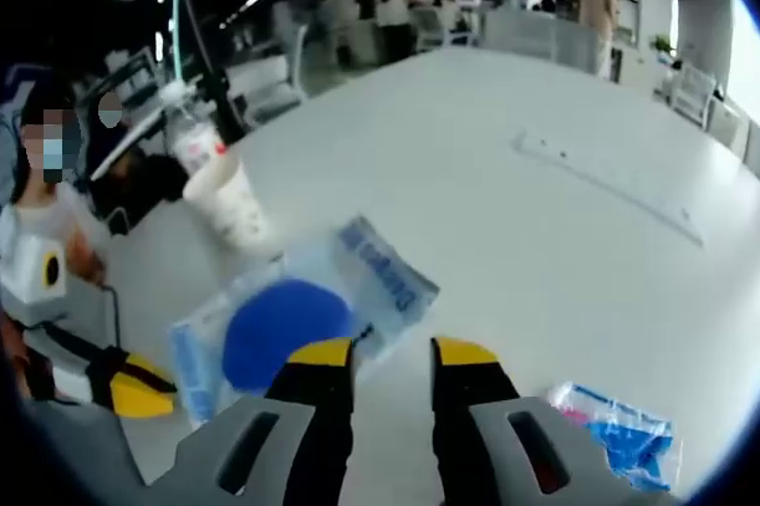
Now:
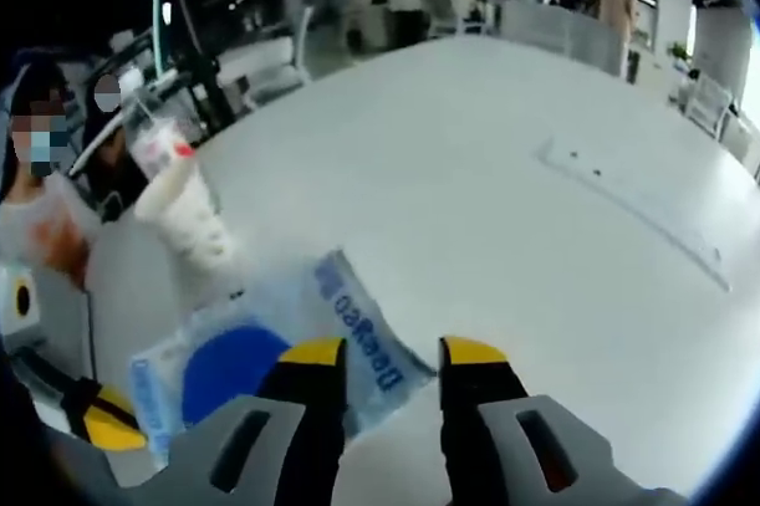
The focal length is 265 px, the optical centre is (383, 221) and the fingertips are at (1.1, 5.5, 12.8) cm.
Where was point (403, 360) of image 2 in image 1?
[417, 283]
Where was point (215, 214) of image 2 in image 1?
[253, 198]
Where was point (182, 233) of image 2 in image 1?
[228, 209]
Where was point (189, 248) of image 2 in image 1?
[232, 224]
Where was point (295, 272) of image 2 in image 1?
[325, 236]
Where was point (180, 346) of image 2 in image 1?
[222, 307]
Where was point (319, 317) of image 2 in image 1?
[347, 266]
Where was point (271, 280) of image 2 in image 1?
[305, 243]
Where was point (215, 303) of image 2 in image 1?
[256, 267]
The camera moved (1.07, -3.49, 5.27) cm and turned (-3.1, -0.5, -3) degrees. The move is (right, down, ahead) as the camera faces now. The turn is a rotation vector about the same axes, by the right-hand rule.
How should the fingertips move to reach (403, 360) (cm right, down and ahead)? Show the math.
Match in image 1: (417, 283)
Lens distortion: too large to triangulate
Estimated depth ≈ 11.1 cm
Right of the camera ≈ 0.9 cm
Down from the camera ≈ 6.5 cm
Offset = (right, down, depth) − fingertips = (0.9, 6.5, 11.1) − (1.1, 5.5, 12.8) = (-0.2, 1.0, -1.7) cm
Is that point where the fingertips would close? yes
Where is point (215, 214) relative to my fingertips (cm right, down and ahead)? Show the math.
Match in image 1: (253, 198)
Lens distortion: too large to triangulate
Estimated depth ≈ 17.4 cm
Right of the camera ≈ -12.9 cm
Down from the camera ≈ -0.5 cm
Offset = (right, down, depth) − fingertips = (-12.9, -0.5, 17.4) − (1.1, 5.5, 12.8) = (-14.0, -6.0, 4.6) cm
Is that point where the fingertips would close? no
